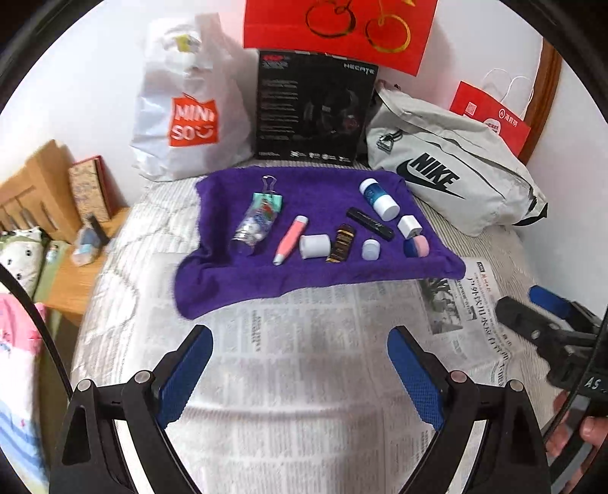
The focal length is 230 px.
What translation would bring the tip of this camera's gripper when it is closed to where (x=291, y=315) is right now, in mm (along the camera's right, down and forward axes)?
(-10, 24, 126)

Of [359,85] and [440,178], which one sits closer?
[359,85]

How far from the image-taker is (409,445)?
16.7 centimetres

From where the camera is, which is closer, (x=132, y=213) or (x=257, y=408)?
(x=257, y=408)

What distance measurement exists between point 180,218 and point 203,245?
121 mm

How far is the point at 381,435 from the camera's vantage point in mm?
175

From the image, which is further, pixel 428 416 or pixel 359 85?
pixel 359 85

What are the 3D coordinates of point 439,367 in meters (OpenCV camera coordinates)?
(0.053, 0.040, 0.071)

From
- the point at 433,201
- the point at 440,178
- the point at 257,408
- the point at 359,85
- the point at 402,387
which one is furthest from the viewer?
the point at 433,201

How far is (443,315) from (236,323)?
0.266m

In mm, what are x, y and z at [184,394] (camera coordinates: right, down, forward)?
(-46, 52, 73)

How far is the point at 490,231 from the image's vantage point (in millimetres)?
406

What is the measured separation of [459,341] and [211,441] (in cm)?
31.4

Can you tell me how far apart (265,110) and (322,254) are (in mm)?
292

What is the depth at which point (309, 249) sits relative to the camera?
28.2 cm

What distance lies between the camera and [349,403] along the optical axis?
197mm

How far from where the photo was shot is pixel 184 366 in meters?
0.078

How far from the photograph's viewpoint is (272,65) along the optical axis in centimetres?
28.4

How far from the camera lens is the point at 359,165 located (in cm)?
48.1

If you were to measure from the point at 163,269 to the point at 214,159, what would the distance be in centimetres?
22.0

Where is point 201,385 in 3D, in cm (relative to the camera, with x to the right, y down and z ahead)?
(-9.9, 12.2, 19.5)

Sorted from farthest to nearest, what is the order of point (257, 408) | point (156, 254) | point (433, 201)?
point (433, 201) > point (156, 254) > point (257, 408)

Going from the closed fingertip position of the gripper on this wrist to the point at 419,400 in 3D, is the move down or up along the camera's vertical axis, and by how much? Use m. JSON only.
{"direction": "down", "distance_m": 0.018}

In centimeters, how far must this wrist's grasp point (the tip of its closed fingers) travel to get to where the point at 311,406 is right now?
12.1

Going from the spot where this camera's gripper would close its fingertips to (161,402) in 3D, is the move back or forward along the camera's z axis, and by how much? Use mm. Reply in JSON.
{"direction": "back", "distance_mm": 73}

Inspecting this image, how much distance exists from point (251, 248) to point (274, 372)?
5.79 inches

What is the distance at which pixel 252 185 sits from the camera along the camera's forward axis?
364 mm
